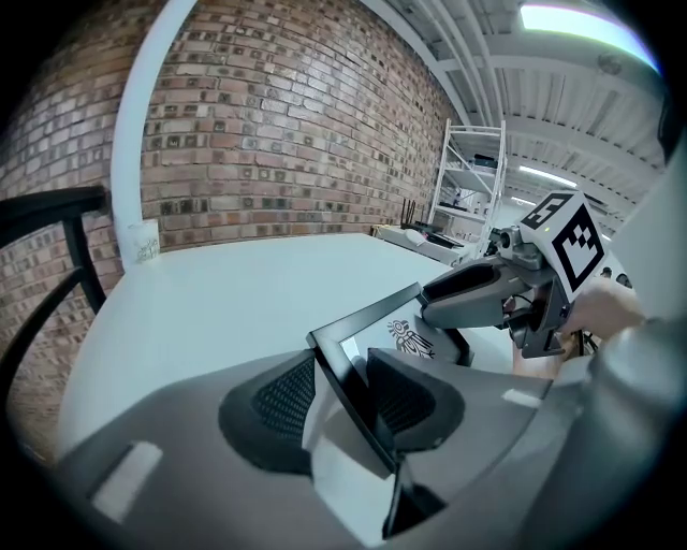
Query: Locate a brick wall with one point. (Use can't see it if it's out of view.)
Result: (x=280, y=130)
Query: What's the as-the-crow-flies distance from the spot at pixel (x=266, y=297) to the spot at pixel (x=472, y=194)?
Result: around 300.7 centimetres
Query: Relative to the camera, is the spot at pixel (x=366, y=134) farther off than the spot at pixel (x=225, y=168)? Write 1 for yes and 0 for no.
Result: 1
